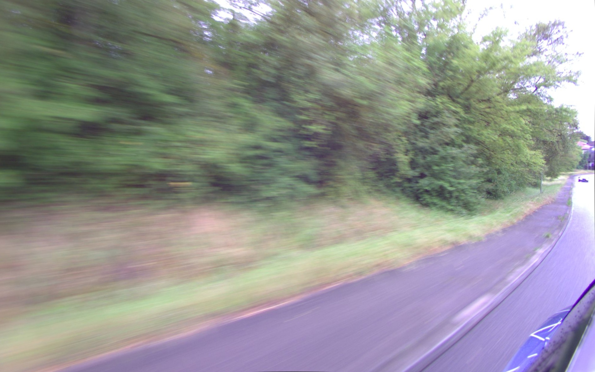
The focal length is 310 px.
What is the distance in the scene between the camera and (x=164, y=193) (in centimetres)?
539

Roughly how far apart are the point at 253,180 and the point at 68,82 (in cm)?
396

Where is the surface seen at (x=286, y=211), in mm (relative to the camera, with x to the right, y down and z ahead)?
(-163, 619, 6852)

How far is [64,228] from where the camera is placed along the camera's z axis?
4.31m

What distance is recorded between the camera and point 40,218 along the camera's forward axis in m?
4.38

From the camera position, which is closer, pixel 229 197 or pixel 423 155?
pixel 229 197

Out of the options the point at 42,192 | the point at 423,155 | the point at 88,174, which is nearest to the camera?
the point at 42,192

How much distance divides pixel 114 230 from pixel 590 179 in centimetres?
9923

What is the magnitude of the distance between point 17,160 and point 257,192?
405 cm

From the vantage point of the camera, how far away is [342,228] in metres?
6.92

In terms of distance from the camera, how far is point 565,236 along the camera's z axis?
8.71 meters

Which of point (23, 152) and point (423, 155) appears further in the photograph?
point (423, 155)

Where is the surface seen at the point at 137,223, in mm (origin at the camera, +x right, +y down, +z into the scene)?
(-2483, 633, 4885)

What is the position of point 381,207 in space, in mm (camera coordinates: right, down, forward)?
(2852, 789, 9924)

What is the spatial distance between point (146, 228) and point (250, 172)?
2.74 meters

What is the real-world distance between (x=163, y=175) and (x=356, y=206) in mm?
5425

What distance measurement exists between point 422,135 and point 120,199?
36.7 ft

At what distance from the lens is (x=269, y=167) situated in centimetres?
800

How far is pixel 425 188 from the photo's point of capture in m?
12.0

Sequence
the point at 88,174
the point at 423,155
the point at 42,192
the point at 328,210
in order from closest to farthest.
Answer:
the point at 42,192, the point at 88,174, the point at 328,210, the point at 423,155

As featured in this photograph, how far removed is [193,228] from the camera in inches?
211

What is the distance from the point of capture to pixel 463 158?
12400mm

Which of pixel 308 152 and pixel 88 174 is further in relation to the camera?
pixel 308 152
